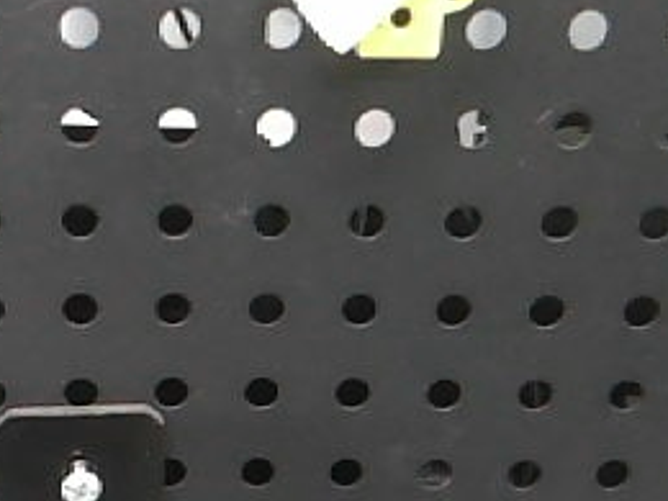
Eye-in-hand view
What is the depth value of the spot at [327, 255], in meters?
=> about 0.211 m
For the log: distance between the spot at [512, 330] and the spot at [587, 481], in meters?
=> about 0.034 m
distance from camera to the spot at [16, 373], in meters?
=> about 0.208 m
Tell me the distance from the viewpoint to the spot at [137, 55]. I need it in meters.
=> about 0.195 m
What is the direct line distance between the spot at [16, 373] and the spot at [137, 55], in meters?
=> about 0.058 m
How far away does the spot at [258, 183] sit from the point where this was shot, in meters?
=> about 0.204 m
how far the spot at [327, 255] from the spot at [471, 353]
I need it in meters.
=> about 0.031 m
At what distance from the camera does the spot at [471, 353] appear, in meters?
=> about 0.221 m
